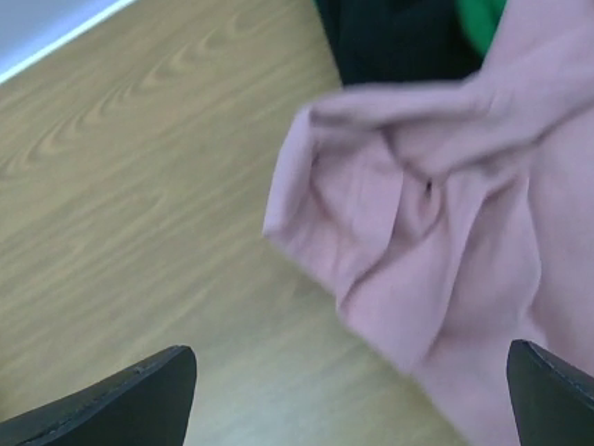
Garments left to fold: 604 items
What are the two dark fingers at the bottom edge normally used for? They are normally used for gripping and picking up objects.
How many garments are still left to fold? There are 604 items left to fold.
Depth estimate for the point at (380, 6), please. about 25.7 cm
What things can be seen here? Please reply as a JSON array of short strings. ["pink cloth", "dark cloth", "green material", "wood-grain surface", "two dark gripper fingers"]
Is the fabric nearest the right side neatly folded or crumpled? Crumpled
Based on this wrist cam shot, is the point at (380, 6) left of where the TCP is now? nope
